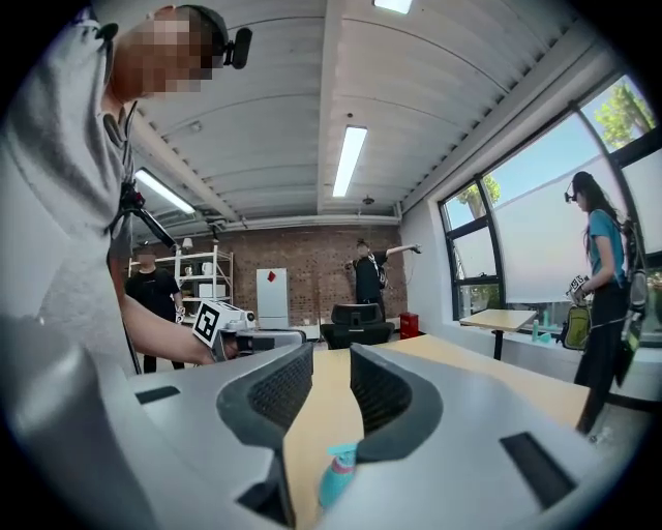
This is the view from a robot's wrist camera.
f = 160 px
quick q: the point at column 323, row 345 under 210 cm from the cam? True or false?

False.

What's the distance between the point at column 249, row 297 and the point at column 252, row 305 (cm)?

Around 19 cm.

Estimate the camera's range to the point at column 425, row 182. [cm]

Around 233 cm.

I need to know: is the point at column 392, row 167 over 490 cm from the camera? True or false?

False.

